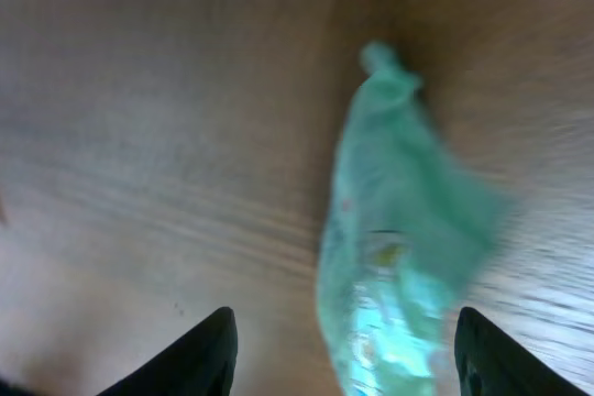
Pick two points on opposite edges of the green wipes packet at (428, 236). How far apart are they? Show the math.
True size ≈ 6.8 cm
Edge pixels: (329, 210), (489, 252)
Size in pixels = √((489 − 329)² + (252 − 210)²) = 165 px
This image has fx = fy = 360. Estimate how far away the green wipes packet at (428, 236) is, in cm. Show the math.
Distance = focal length × true size ÷ size in pixels = 360 × 6.8 ÷ 165 = 14.8 cm
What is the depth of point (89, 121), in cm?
17.9
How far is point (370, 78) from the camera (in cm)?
12.5
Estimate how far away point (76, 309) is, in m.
0.276
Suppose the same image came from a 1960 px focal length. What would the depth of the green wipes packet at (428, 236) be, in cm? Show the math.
Distance = focal length × true size ÷ size in pixels = 1960 × 6.8 ÷ 165 = 80.8 cm
